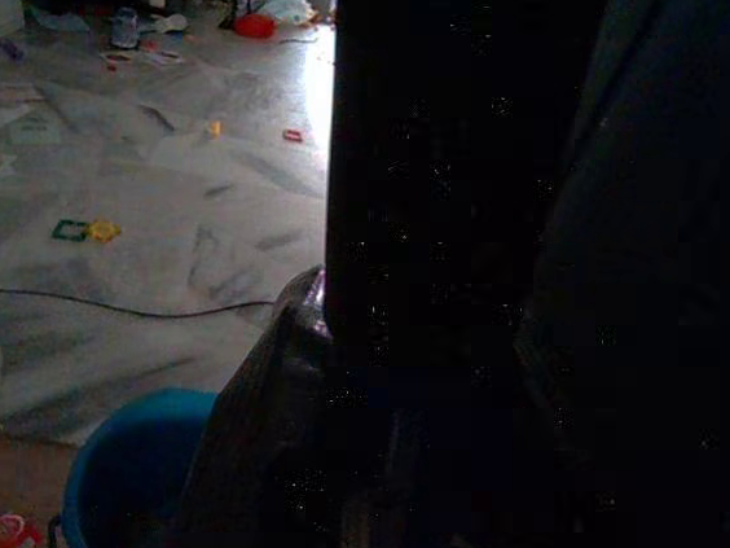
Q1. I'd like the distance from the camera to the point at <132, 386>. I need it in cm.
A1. 93.0cm

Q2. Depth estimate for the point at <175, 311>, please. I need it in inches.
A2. 42.8in

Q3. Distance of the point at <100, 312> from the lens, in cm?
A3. 103.6cm

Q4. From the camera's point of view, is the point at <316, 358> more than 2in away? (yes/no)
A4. yes

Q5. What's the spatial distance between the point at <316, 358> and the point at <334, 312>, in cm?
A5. 0.6cm

